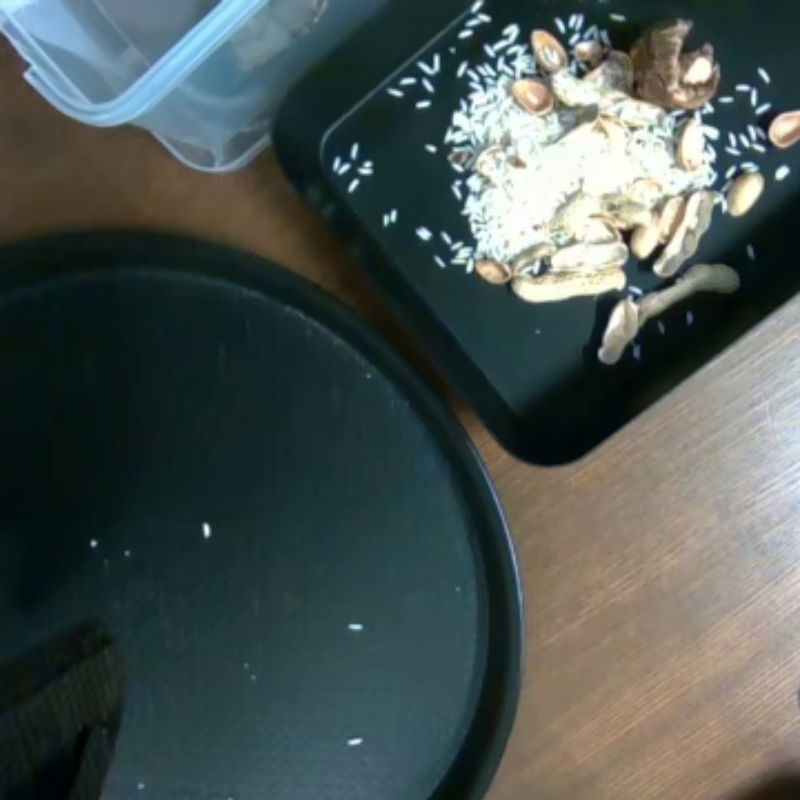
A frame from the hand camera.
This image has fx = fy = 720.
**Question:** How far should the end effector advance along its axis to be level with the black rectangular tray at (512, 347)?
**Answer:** Looking down the gripper's axis, the fingertips are behind the black rectangular tray at (512, 347) by 23.3 centimeters.

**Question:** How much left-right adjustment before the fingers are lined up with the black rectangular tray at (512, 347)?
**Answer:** Lining my fingers up with the black rectangular tray at (512, 347) takes a sideways move of 2.3 centimeters right.

